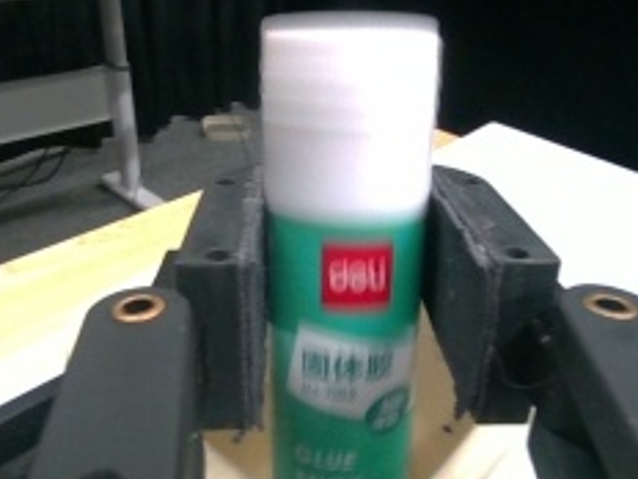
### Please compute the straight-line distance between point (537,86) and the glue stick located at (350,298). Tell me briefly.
About 41.6 in.

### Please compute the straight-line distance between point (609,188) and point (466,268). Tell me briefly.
About 16.0 in.

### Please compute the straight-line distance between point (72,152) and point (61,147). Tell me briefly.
About 1.9 in.

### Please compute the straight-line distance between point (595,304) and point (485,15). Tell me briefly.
About 43.6 in.

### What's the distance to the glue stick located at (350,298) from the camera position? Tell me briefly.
Maybe 3.9 in.

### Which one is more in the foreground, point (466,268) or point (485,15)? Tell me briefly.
Point (466,268) sits closer.

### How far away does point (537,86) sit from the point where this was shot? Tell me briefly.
Approximately 41.3 in.

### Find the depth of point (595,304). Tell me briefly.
Point (595,304) sits about 3.1 in away.

